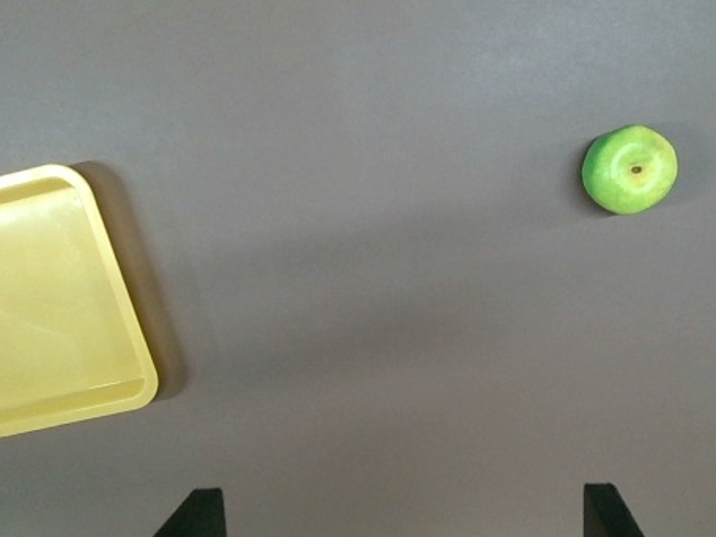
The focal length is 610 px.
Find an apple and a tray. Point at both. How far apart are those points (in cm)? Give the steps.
Apple: at (630, 170), depth ~ 52.7 cm
Tray: at (33, 287), depth ~ 64.5 cm
Difference in the image plane ~ 60.9 cm
Depth difference = 64.5 - 52.7 = 11.8 cm
Distance = sqrt(difference in the image plane**2 + depth difference**2) = sqrt(60.9**2 + 11.8**2) = 62.0 cm
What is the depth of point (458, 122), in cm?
58.5
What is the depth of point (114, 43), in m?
0.58
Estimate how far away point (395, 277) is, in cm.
62.5
